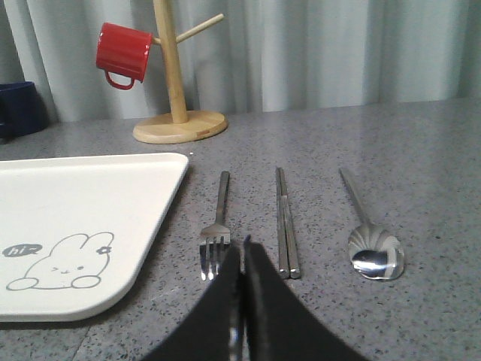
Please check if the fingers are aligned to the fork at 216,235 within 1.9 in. No
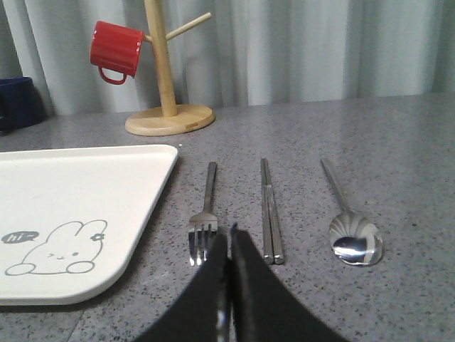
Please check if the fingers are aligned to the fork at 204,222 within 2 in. No
